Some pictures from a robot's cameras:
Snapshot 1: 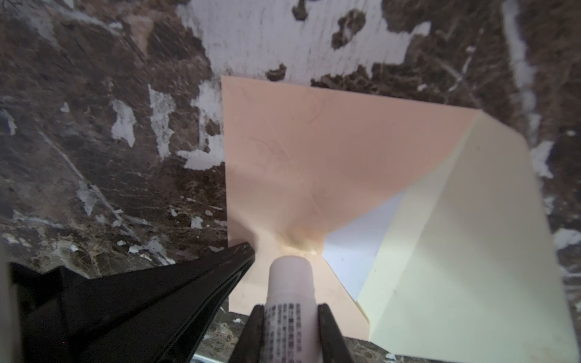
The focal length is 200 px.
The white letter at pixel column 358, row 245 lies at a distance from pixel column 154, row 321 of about 10.5 cm.
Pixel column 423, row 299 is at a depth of 13.1 cm.
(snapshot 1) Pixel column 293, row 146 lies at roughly 10.3 cm from the camera.
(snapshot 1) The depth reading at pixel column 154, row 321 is 8.2 cm.
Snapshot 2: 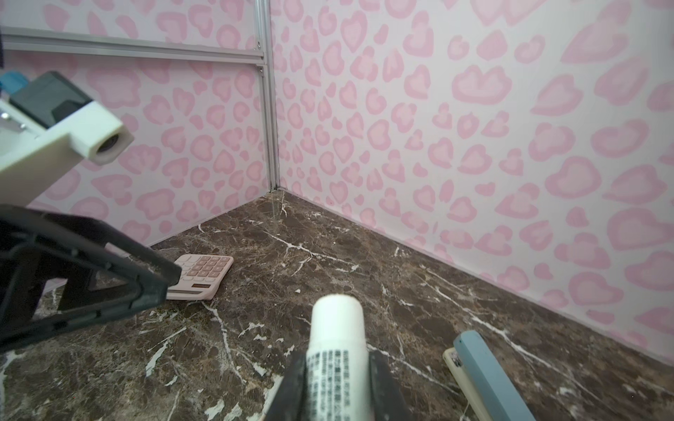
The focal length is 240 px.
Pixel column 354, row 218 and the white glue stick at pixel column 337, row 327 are 66.5 cm apart.
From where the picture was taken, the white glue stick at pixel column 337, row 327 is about 9.1 cm away.
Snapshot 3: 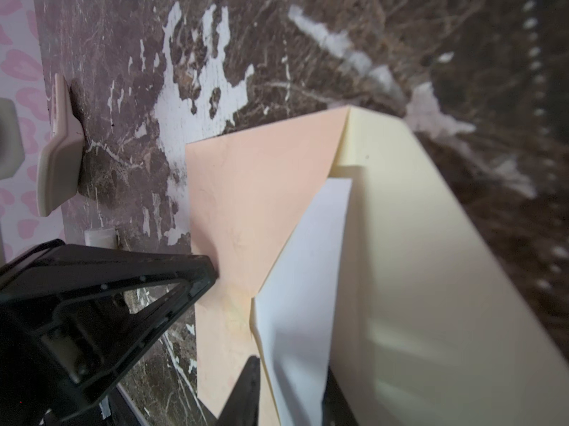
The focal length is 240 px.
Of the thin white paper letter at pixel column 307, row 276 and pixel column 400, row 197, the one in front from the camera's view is pixel column 400, row 197.
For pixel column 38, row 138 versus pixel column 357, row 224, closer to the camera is pixel column 357, row 224.
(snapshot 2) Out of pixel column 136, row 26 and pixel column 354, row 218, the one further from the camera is pixel column 354, row 218.
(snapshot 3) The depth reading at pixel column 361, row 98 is 7.6 cm.
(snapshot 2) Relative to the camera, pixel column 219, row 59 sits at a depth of 61.7 cm.
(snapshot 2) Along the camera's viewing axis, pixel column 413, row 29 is 49.6 cm out.
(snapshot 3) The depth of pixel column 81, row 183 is 32.9 cm.
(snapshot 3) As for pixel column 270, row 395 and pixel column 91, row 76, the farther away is pixel column 91, row 76.
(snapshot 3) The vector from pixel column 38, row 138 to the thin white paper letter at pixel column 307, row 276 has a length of 67.7 cm.
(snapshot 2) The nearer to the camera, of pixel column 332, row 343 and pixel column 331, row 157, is pixel column 332, row 343.
